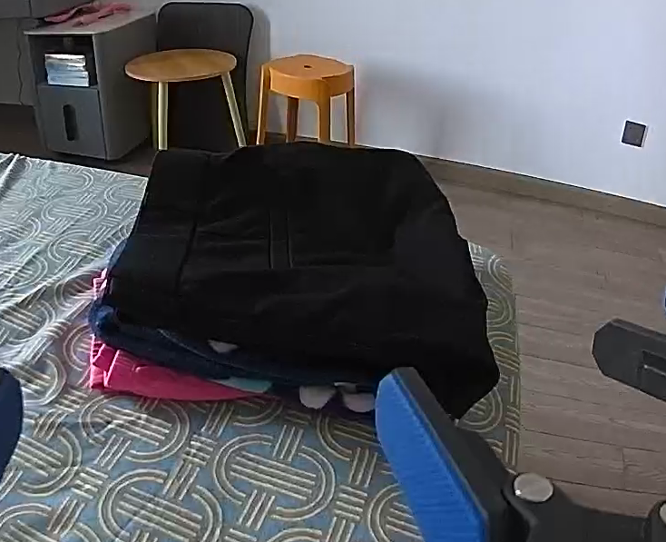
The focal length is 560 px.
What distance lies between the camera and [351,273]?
1.096 feet

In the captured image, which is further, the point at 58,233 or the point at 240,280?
the point at 58,233

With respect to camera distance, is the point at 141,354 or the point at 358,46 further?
the point at 358,46

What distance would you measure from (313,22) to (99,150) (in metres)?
0.876

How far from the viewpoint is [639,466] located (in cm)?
93.7

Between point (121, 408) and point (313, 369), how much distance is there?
0.140m

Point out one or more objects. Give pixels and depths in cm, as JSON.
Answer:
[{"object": "round wooden side table", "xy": [183, 64], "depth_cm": 169.8}, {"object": "black pants", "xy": [303, 250], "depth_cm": 35.6}, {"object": "orange stool", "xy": [308, 78], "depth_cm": 148.9}]

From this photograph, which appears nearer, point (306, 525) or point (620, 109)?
point (306, 525)

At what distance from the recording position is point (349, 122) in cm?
172.0

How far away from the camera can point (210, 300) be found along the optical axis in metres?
0.313

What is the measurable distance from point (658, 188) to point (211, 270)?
1914 millimetres

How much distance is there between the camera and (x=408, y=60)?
1.754m

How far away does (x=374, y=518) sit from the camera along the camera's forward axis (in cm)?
30.8

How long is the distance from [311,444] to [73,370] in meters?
0.189

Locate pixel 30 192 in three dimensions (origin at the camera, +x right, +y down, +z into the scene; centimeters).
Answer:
(-36.3, -9.4, 59.9)

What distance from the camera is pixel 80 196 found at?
23.53 inches

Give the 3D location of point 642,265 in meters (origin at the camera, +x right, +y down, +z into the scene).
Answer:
(0.975, -0.003, 1.540)

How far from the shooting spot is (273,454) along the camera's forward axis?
1.127ft
